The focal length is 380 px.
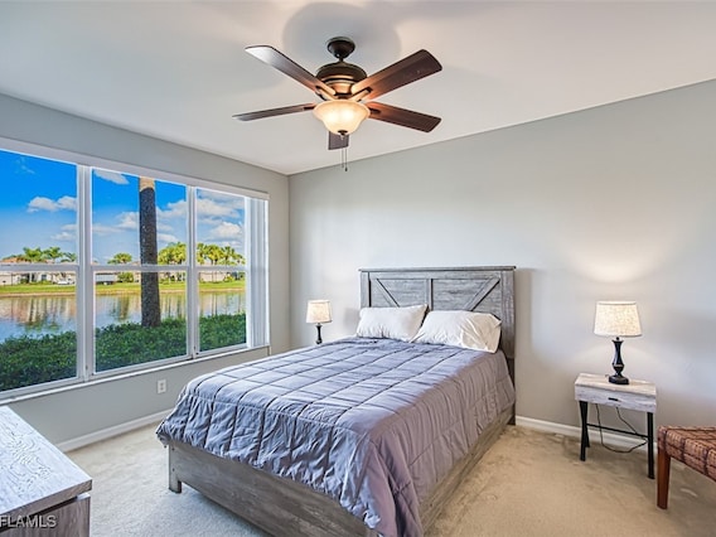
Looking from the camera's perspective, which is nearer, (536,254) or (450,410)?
(450,410)

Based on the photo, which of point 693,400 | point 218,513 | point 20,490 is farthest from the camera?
point 693,400

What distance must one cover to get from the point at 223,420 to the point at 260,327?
278cm

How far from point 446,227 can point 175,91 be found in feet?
8.68

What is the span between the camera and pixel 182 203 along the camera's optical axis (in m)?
4.19

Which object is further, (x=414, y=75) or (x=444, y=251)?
(x=444, y=251)

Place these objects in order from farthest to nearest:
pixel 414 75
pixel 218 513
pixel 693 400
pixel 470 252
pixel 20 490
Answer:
pixel 470 252 → pixel 693 400 → pixel 218 513 → pixel 414 75 → pixel 20 490

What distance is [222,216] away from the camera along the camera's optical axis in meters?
4.60

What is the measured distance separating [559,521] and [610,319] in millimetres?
1394

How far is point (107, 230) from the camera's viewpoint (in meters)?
3.61

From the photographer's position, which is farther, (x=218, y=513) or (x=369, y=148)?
(x=369, y=148)

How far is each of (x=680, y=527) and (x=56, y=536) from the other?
2.82 metres

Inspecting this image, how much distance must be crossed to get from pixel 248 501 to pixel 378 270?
107 inches

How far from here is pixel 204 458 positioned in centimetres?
226

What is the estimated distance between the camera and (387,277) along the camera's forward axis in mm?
4255

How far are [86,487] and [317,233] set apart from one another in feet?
12.9

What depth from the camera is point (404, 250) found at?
166 inches

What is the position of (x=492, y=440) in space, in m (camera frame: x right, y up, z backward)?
(1.09, -1.39, -3.02)

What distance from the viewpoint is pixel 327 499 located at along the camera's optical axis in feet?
5.73

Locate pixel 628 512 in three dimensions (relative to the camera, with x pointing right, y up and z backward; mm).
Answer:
(1562, -1407, -2115)

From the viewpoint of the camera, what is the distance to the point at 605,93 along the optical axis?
2.82 meters

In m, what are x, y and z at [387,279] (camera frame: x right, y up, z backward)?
(0.34, -0.12, -4.25)

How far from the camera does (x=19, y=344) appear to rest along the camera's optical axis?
10.1 ft
